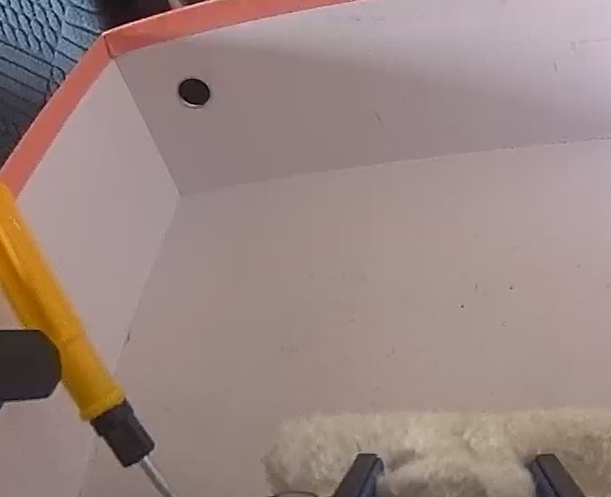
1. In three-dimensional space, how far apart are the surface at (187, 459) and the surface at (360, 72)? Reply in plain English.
The distance separating the surface at (187, 459) and the surface at (360, 72) is roughly 190 millimetres.
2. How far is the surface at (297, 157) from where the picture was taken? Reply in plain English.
The z-distance from the camera to the surface at (297, 157) is 358 millimetres.
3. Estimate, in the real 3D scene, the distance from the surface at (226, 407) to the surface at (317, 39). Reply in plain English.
The real-world distance between the surface at (226, 407) and the surface at (317, 39) is approximately 170 millimetres.
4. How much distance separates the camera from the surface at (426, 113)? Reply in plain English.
The surface at (426, 113) lies at roughly 325 millimetres from the camera.
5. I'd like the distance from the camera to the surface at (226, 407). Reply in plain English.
The z-distance from the camera to the surface at (226, 407) is 277 millimetres.
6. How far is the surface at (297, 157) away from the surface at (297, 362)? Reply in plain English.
The vector from the surface at (297, 157) to the surface at (297, 362) has a length of 123 millimetres.
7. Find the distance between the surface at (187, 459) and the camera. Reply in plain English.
The distance between the lens and the surface at (187, 459) is 262 millimetres.
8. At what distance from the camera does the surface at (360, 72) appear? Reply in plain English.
The camera is separated from the surface at (360, 72) by 315 millimetres.
